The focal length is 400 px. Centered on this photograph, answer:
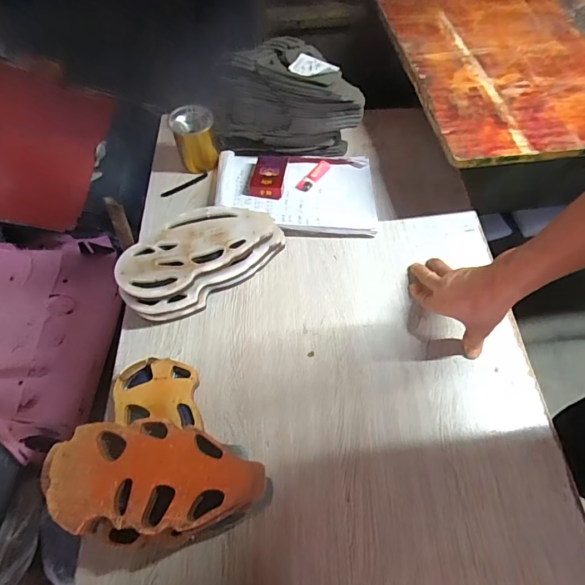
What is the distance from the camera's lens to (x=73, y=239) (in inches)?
52.80

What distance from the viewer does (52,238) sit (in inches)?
51.93

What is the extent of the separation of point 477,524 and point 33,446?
3.513 ft

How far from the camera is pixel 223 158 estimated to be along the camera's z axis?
29.33 inches

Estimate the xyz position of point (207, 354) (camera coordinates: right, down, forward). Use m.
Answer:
(-0.120, 0.088, 0.570)

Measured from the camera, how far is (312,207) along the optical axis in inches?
27.04

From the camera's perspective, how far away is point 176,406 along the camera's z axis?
0.507m

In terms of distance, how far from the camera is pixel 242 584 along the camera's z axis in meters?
0.433

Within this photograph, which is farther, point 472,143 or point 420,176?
point 420,176

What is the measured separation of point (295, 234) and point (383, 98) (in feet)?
1.567

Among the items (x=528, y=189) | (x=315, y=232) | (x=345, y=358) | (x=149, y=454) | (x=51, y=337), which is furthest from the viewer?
(x=528, y=189)

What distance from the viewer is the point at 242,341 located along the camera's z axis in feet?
1.899

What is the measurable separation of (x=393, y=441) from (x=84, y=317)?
1077mm

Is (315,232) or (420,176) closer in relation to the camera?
(315,232)

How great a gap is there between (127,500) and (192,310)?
0.880 ft

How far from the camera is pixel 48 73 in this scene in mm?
1512

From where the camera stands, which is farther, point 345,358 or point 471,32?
point 471,32

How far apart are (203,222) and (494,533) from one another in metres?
0.541

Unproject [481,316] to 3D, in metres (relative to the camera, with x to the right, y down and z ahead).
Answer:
(0.237, 0.030, 0.505)

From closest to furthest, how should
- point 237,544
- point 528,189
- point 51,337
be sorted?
point 237,544 → point 51,337 → point 528,189

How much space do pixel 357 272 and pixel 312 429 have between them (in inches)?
10.18

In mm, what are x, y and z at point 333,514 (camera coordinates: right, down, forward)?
(48, 261, 471)

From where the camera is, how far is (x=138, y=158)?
4.825 ft
